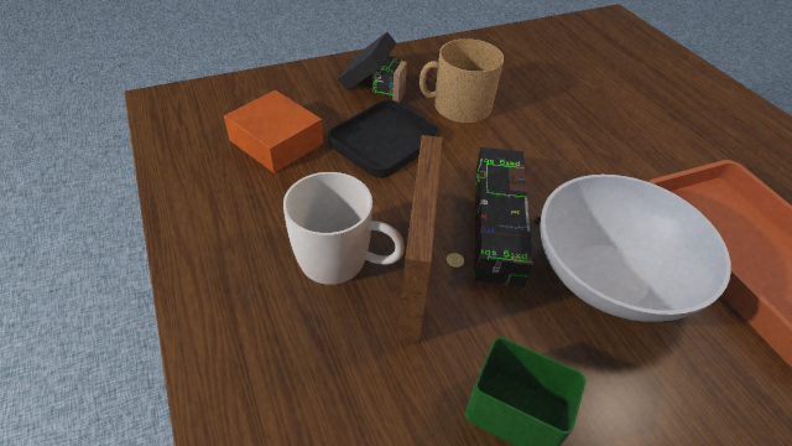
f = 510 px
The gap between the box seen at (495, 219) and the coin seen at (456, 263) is 13 millimetres.
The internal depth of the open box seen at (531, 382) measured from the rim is 63 millimetres.
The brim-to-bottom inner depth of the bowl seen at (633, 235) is 70 millimetres.
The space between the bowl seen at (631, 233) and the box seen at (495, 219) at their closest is 13 millimetres.
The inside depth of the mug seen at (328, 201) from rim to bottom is 94 millimetres.
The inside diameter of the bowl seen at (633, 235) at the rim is 192 millimetres.
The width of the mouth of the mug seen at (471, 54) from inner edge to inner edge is 93 millimetres.
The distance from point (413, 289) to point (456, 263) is 153 millimetres.
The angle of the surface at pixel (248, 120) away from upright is 90 degrees.
